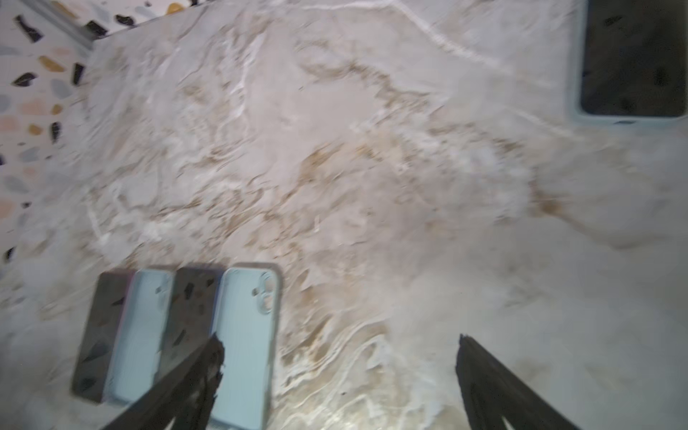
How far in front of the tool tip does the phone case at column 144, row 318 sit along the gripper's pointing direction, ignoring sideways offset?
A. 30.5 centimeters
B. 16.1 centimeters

B

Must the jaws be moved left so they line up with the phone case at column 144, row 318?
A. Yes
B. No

A

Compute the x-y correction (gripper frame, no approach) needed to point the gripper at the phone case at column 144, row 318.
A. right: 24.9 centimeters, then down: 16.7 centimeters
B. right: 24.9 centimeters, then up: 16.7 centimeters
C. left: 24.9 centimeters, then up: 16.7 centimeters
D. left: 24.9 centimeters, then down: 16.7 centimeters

D

